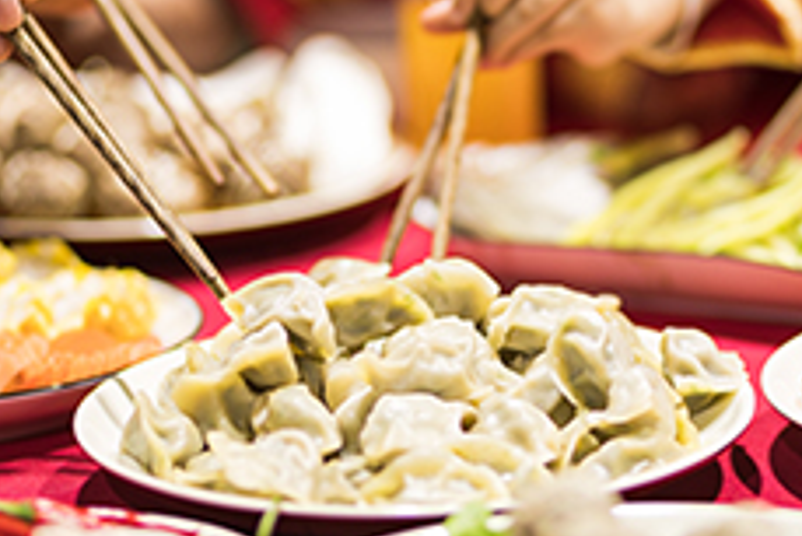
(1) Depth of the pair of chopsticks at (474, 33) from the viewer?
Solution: Approximately 103.4 centimeters.
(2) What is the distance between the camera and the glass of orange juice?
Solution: Approximately 136.6 centimeters.
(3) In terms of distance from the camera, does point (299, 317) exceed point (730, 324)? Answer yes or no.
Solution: No.
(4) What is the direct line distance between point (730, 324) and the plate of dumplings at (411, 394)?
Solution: Approximately 24.1 centimeters.
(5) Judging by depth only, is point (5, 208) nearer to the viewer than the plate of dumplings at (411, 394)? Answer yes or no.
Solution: No.
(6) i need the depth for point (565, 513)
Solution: Approximately 67.4 centimeters.
